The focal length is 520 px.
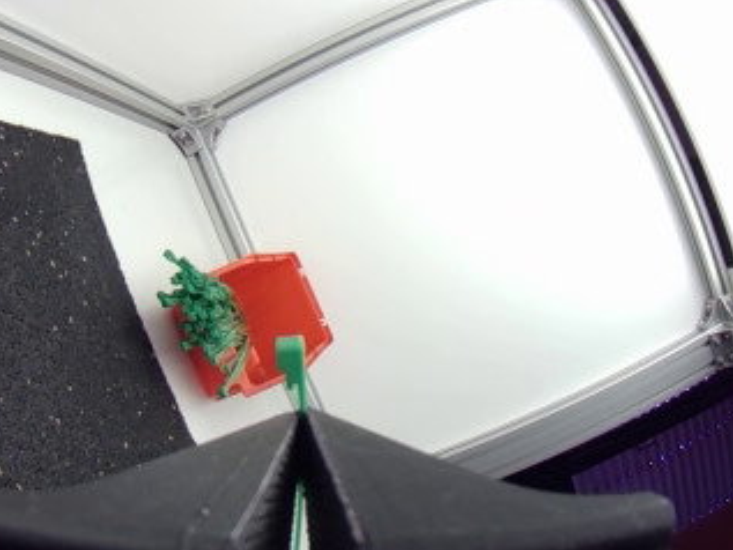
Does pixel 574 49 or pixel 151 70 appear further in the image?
pixel 574 49

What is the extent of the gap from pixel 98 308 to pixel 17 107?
230mm

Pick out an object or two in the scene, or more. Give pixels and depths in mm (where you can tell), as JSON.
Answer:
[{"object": "red box", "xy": [271, 320], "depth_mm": 753}, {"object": "tie", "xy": [292, 375]}]

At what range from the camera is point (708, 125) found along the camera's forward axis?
670mm

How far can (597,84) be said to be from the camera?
80.9 centimetres

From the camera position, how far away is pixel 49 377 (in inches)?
13.20

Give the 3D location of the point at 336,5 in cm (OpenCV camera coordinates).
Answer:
(-3.6, -41.6, 73.5)

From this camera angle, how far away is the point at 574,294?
2.743 feet

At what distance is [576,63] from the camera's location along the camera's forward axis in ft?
2.660

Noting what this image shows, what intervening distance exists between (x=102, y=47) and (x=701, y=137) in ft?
2.915

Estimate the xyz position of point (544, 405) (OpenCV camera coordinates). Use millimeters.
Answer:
(311, 222, 852)

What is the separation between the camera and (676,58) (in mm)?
669

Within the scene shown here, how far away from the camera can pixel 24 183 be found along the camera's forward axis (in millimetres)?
387

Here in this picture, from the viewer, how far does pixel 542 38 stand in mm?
814

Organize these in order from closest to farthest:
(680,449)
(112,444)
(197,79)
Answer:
(112,444)
(197,79)
(680,449)

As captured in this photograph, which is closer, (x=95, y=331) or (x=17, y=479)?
(x=17, y=479)

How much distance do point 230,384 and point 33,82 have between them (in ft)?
1.326

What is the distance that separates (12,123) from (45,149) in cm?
4.6
